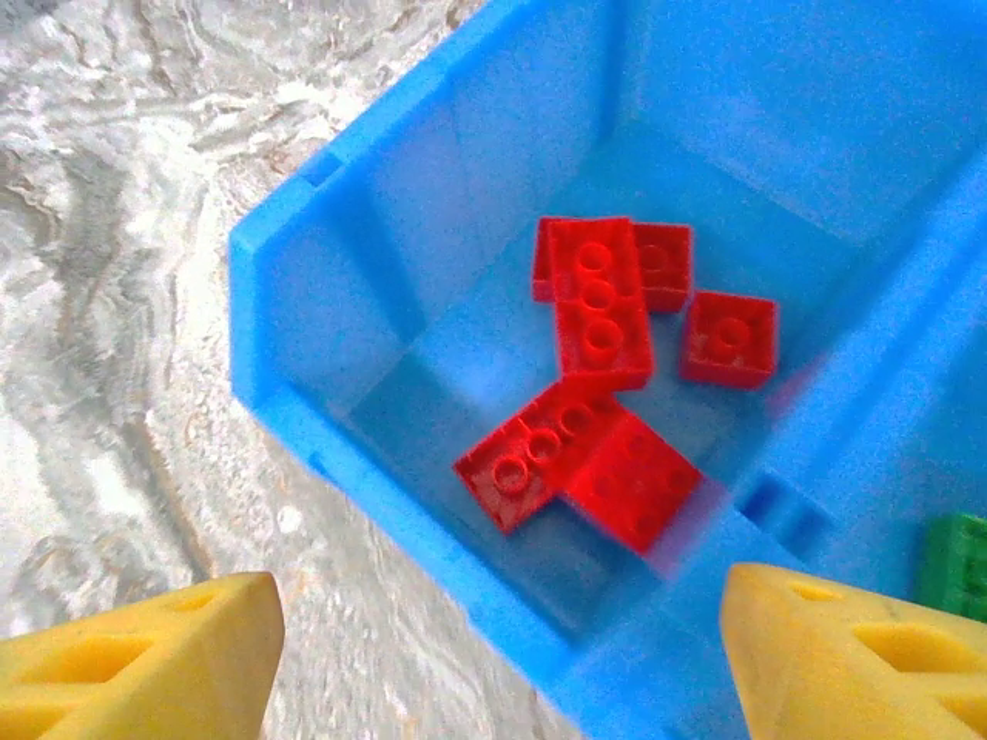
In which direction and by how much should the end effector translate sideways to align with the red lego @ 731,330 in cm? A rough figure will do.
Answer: 9 centimetres to the right
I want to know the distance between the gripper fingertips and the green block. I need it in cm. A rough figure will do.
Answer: 19 centimetres
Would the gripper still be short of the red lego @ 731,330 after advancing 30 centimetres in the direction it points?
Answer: nope
